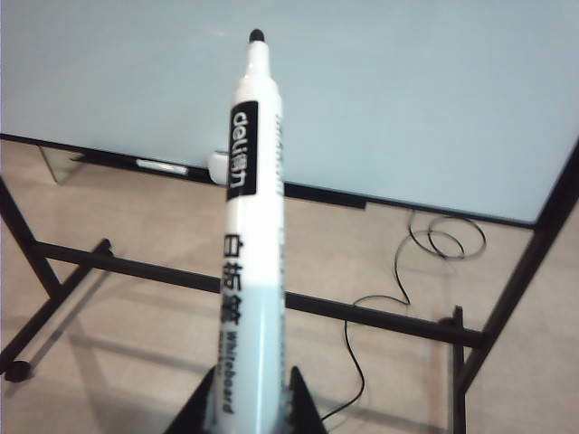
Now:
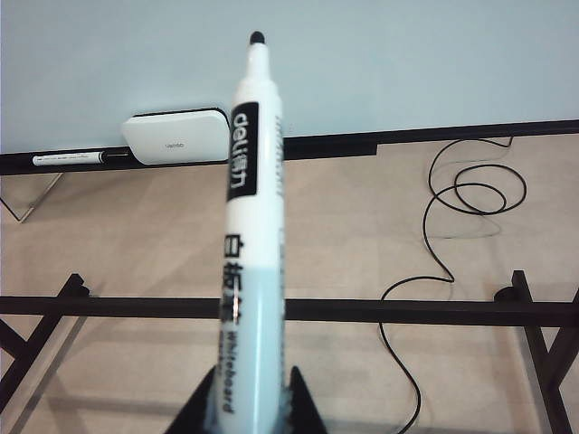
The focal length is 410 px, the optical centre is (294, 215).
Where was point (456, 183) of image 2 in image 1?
[430, 228]
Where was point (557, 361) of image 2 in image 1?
[466, 373]
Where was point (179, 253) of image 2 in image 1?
[192, 239]
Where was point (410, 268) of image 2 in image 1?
[378, 288]
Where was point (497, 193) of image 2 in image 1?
[459, 244]
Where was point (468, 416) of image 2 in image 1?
[396, 406]
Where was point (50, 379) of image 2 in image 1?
[71, 320]
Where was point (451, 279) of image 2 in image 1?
[407, 303]
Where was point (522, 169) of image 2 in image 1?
[486, 230]
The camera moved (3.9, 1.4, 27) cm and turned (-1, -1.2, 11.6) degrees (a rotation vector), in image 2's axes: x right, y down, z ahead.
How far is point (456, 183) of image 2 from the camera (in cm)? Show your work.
Match in image 1: (430, 228)
Lens distortion: small
With the camera's turn undone = (430, 228) rotated by (1, 1.2, -11.6) degrees = (439, 192)
Disparity in x = 439 − 456 = -17 px
Pixels from centre = 439 − 294 = 145 px
Depth = (focal length × move right − pixels from centre × move ahead) / disparity = (410 × 3.9 − 145 × 27) / (-17) = (1599 − 3915) / (-17) = -2316 / (-17) = 136.2 cm
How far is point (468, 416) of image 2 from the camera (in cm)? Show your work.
Match in image 1: (396, 406)
Lens distortion: small
With the camera's turn undone = (396, 406) rotated by (1, 1.2, -11.6) degrees = (440, 373)
Disparity in y = 373 − 416 = -43 px
Pixels from centre = 373 − 215 = 158 px
Depth = (focal length × move down − pixels from centre × move ahead) / disparity = (410 × 1.4 − 158 × 27) / (-43) = (574 − 4266) / (-43) = -3692 / (-43) = 85.9 cm
